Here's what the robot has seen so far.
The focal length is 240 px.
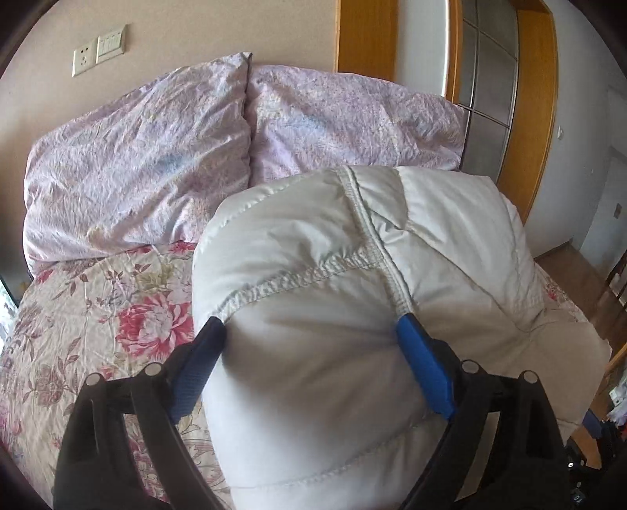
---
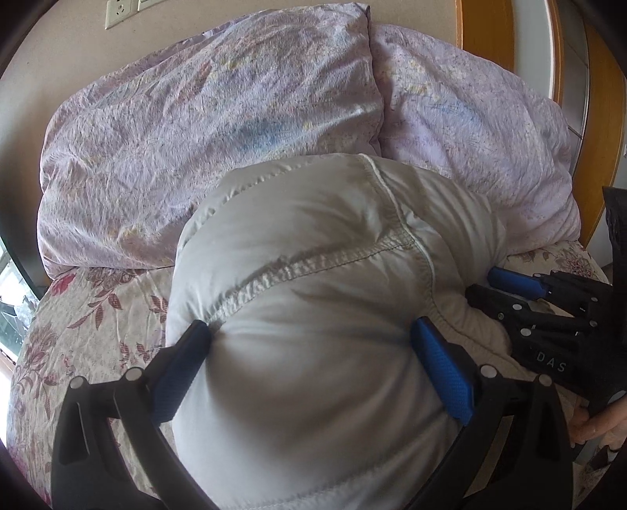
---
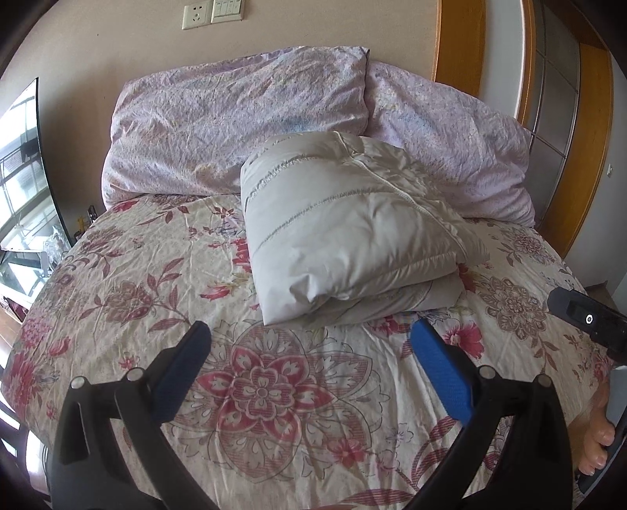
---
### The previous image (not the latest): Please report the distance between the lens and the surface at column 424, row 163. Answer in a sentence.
The photo places the surface at column 424, row 163 at a depth of 26.3 cm.

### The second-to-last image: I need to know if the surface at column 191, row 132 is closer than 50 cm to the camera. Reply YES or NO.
YES

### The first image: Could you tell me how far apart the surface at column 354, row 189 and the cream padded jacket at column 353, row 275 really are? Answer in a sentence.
The 3D distance between the surface at column 354, row 189 and the cream padded jacket at column 353, row 275 comes to 6.0 cm.

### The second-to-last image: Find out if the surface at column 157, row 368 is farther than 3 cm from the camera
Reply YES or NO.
YES

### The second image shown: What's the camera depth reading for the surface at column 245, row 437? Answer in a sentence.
The photo places the surface at column 245, row 437 at a depth of 7.9 cm.

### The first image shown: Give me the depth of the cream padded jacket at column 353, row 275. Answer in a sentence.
The cream padded jacket at column 353, row 275 has a depth from the camera of 12.2 cm.

